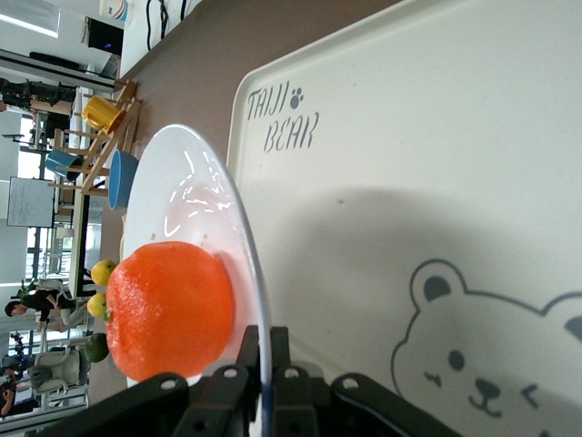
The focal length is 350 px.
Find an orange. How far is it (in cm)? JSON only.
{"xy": [170, 304], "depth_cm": 18.9}
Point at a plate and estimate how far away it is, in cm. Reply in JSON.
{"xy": [185, 199], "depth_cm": 23.6}
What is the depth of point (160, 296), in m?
0.19
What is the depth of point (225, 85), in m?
0.44
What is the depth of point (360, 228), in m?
0.24
